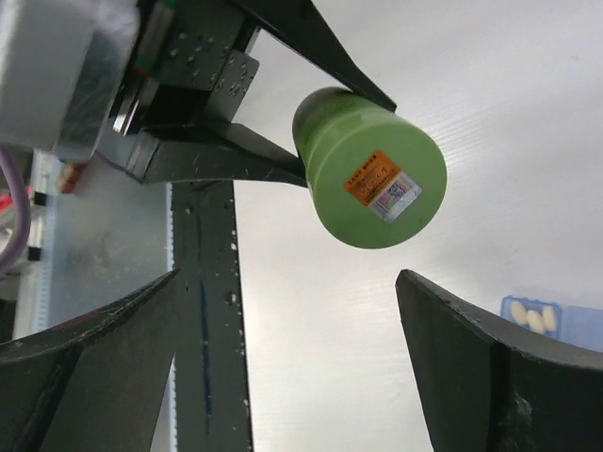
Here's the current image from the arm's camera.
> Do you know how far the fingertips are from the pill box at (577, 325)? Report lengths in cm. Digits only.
23.1
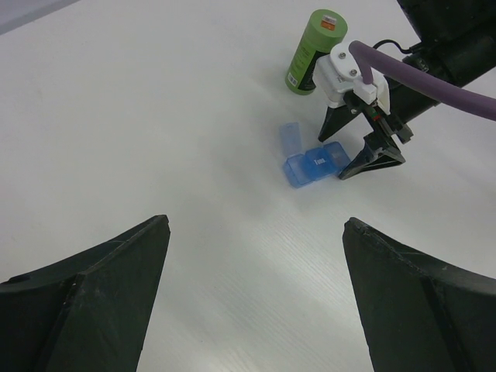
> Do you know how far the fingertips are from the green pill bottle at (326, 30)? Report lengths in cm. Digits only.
31.4
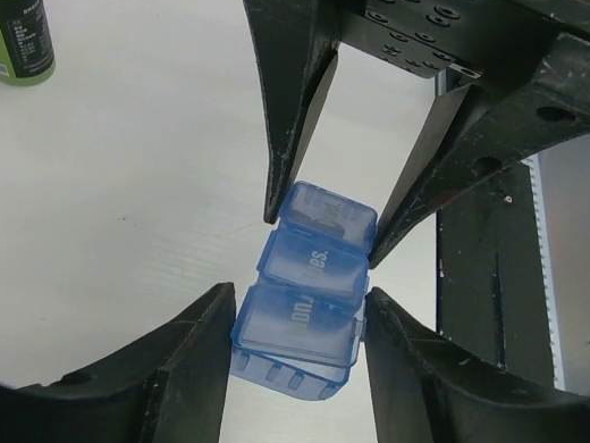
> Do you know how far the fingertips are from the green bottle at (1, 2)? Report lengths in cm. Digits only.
28.4
